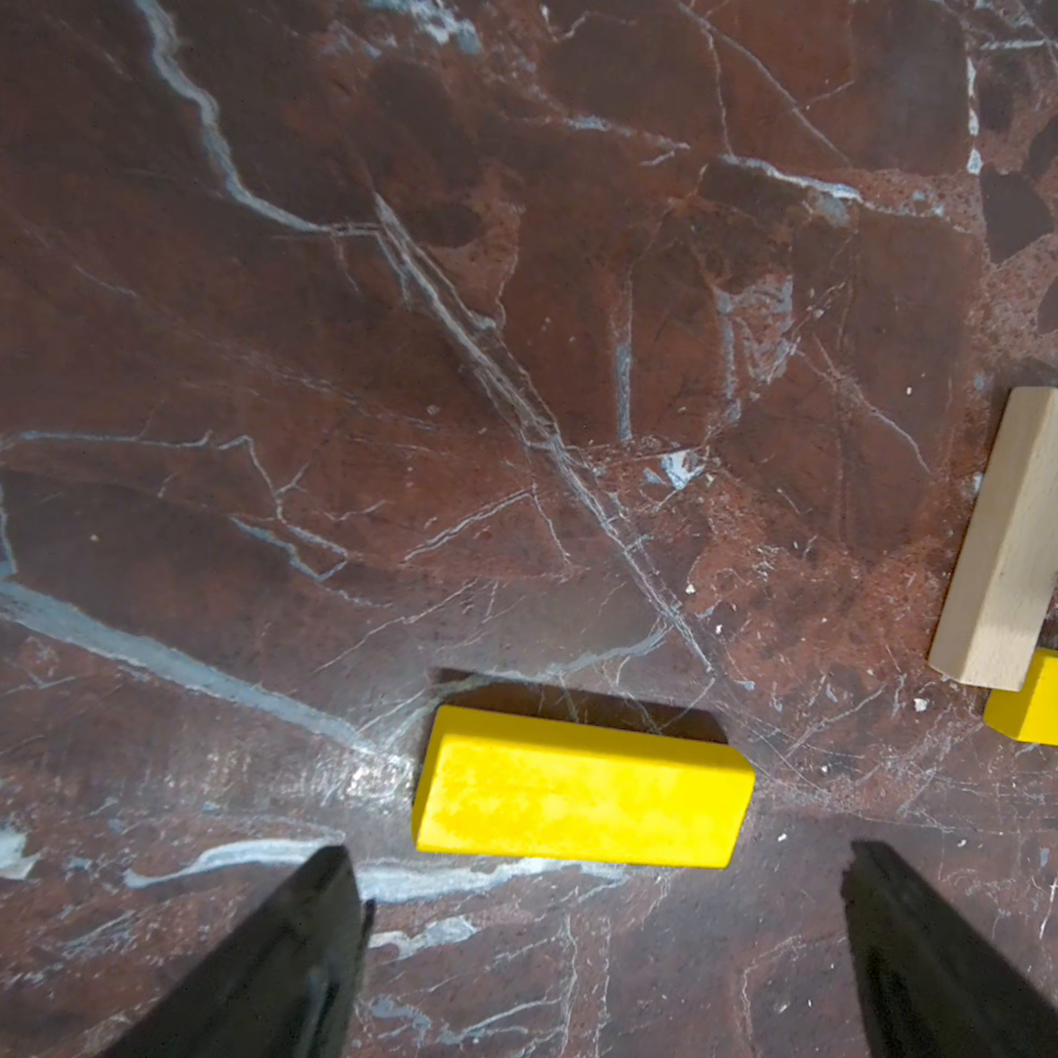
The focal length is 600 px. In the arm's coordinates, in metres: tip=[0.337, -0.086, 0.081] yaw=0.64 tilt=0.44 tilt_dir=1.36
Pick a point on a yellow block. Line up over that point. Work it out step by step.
Yellow block: at (543, 789)
Going straight down, the gripper lands at: (514, 687)
Error right in the image ≈ 0.003 m
Error up in the image ≈ -0.020 m
Image right, in the arm's axes = (cos(yaw), sin(yaw)) = (cos(0.64), sin(0.64)) = (0.802, 0.597)
Image up, in the arm's axes = (-sin(yaw), cos(yaw)) = (-0.597, 0.802)
Move = error right × image right + error up × image up = 0.003 × (0.802, 0.597) + (-0.020) × (-0.597, 0.802) = (0.014, -0.014) m
New position = tip + move = (0.337, -0.086) + (0.014, -0.014) = (0.351, -0.100) m
Length of the move = √(0.014² + (-0.014)²) = 0.01980 m
Lined up to begin with (within 0.02 m)? 0.01980 < 0.02, so yes
